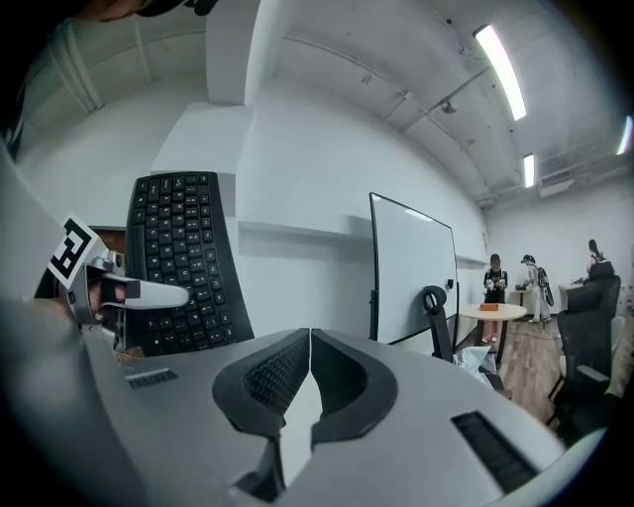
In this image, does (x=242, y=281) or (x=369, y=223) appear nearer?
(x=242, y=281)

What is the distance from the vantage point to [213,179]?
0.637 ft

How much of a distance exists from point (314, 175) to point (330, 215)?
0.913 feet

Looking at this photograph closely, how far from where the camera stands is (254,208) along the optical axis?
70.7 centimetres

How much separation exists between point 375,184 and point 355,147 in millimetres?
377

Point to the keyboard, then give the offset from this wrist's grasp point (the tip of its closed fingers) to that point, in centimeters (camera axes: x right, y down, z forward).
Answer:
(184, 260), offset (-15.9, -4.3, 4.7)

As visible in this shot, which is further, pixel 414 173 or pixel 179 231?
pixel 414 173

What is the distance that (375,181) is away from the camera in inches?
42.87

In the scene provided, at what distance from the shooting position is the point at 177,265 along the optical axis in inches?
5.83

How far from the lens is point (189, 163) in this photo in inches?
17.67

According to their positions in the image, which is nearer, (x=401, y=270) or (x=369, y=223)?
(x=401, y=270)

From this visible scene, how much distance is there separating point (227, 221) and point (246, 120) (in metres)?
0.536

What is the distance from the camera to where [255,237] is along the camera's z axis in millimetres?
837

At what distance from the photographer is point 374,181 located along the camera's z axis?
1086 mm

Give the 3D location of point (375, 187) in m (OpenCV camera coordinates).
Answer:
(0.470, -0.514, 1.074)

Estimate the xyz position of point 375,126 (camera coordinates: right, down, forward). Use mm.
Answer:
(664, -1408, 1298)

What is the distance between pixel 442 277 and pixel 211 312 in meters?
1.498

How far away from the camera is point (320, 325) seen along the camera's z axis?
0.902 meters
